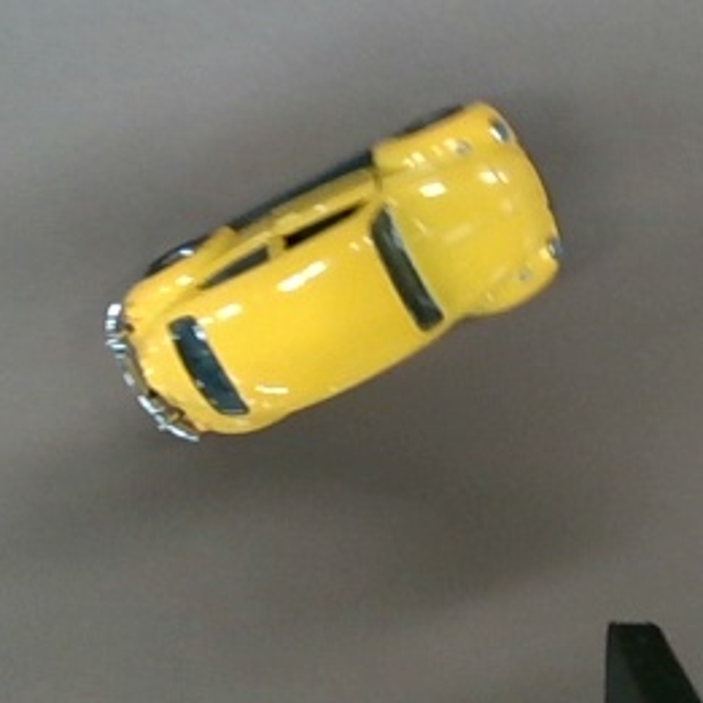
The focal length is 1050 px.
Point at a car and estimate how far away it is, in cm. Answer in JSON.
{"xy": [338, 270], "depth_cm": 22.9}
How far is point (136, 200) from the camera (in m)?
0.25
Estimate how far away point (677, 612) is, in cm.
29.0
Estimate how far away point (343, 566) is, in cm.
28.1
